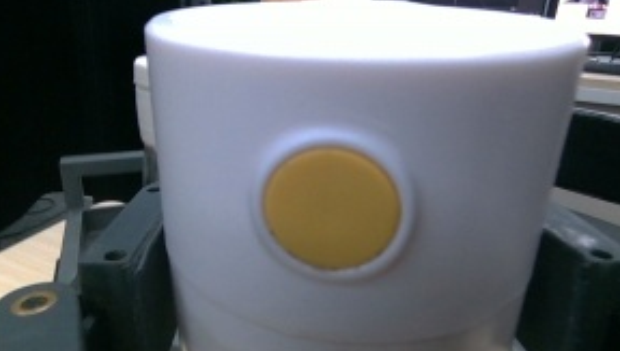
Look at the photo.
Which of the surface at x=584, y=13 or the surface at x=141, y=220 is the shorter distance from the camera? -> surface at x=141, y=220
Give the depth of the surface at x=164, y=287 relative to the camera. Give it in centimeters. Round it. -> 8
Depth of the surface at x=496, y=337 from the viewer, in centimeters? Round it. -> 7
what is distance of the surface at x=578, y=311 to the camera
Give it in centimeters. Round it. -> 7
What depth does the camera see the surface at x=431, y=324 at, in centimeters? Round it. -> 6
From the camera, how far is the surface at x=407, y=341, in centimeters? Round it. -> 6
